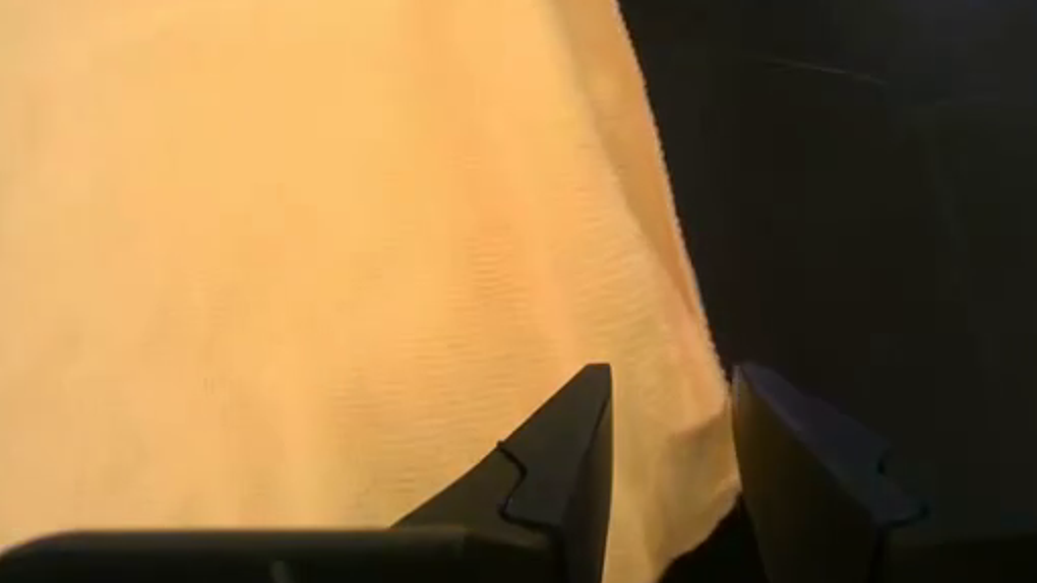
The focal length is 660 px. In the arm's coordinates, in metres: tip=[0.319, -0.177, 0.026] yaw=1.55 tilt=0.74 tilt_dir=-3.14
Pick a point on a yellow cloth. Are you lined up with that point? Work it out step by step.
Yellow cloth: pixel (318, 228)
Where the gripper would land if lowered vertically: (671, 415)
Gap right in the picture ≈ -0.079 m
Gap up in the picture ≈ 0.044 m
Picture right, in the arm's axes = (cos(yaw), sin(yaw)) = (cos(1.55), sin(1.55)) = (0.021, 1.000)
Picture up, in the arm's axes = (-sin(yaw), cos(yaw)) = (-1.000, 0.021)
Move = gap right · picture right + gap up · picture up = -0.079 · (0.021, 1.000) + 0.044 · (-1.000, 0.021) = (-0.046, -0.078) m
Goal = tip + move = (0.319, -0.177) + (-0.046, -0.078) = (0.273, -0.255) m
Length of the move = √((-0.046)² + (-0.078)²) = 0.091 m
Lined up (within 0.02 m)? 0.091 ≥ 0.02, so no
